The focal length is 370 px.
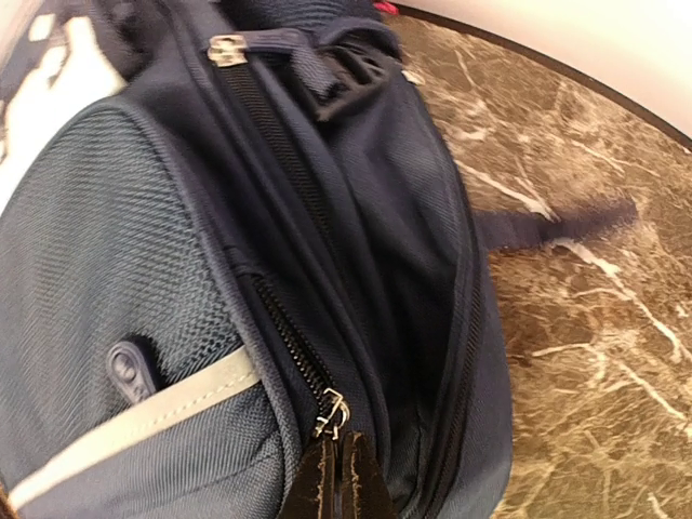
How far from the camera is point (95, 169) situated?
108 millimetres

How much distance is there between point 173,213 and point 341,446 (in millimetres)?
78

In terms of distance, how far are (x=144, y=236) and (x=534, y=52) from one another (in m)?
0.337

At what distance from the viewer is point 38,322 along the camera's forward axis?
4.55 inches

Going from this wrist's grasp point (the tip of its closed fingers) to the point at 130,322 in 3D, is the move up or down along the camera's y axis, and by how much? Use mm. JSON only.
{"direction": "up", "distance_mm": 32}

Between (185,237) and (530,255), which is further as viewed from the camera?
(530,255)

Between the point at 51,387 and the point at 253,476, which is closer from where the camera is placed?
the point at 253,476

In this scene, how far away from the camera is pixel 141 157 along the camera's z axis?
102mm

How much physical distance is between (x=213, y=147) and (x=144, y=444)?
0.103 m

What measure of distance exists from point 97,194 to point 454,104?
251 millimetres

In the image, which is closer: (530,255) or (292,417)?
(292,417)

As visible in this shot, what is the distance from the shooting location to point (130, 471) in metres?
0.096

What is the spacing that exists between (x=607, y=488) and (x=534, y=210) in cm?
20.6

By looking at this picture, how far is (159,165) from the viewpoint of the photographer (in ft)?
0.330

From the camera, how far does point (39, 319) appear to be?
11.6 cm

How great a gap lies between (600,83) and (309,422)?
348 millimetres

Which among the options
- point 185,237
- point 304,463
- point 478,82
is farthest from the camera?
point 478,82

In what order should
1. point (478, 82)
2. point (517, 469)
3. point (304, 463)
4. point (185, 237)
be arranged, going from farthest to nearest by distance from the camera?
point (478, 82), point (517, 469), point (185, 237), point (304, 463)

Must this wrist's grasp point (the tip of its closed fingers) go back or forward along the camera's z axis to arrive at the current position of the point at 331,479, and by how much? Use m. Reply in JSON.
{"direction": "back", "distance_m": 0.022}

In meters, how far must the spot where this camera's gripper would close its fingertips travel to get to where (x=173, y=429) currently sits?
0.048

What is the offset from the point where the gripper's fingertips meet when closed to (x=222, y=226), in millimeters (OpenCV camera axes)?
(-33, -62, 9)

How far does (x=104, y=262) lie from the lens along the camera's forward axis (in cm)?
10.8

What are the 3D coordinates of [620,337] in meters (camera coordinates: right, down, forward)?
(0.193, 0.053, 0.197)

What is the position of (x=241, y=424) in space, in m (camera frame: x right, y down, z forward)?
(-0.026, 0.044, 0.091)

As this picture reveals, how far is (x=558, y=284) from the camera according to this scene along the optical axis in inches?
8.49

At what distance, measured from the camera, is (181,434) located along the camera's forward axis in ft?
0.306

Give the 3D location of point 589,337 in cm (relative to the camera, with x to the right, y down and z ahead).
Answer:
(16.8, 5.2, 20.3)
